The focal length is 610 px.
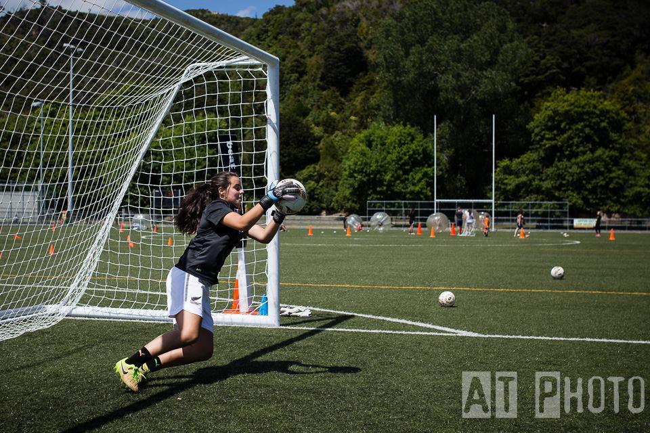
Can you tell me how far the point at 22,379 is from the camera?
561cm

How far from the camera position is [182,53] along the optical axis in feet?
26.7

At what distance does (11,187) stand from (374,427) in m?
7.97

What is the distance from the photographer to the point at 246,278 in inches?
351

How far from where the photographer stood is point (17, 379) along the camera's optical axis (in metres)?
5.62

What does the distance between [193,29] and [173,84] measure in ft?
7.80

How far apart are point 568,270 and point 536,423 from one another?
12.3m

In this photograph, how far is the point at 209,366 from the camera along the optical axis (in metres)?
6.09

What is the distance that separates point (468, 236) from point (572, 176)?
64.1ft

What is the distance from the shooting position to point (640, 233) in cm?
4338

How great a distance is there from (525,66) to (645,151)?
42.6 feet

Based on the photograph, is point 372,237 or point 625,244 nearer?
point 625,244

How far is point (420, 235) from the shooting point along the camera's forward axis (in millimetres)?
35312

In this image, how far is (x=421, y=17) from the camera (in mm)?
55750

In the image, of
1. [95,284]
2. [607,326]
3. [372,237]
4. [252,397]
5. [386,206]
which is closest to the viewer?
[252,397]

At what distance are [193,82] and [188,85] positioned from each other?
1031 millimetres

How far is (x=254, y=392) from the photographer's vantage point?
520cm

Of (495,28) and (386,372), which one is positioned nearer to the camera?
(386,372)

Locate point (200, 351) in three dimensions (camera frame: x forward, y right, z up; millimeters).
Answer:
(5367, -1088, -1183)

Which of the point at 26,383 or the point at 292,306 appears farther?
the point at 292,306

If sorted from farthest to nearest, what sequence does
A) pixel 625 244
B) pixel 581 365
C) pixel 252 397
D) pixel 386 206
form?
pixel 386 206, pixel 625 244, pixel 581 365, pixel 252 397

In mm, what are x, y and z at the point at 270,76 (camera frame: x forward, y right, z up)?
(8320, -740, 1907)

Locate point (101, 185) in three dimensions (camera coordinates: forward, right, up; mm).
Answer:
(9633, -3505, 495)
